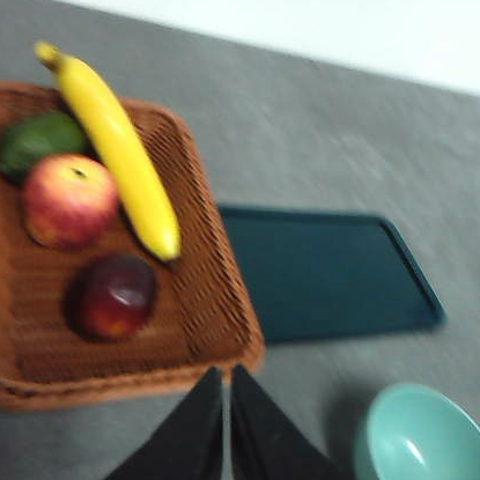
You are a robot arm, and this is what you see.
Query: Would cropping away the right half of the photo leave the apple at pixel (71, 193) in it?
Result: yes
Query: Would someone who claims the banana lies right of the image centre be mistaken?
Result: yes
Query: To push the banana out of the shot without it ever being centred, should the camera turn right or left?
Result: right
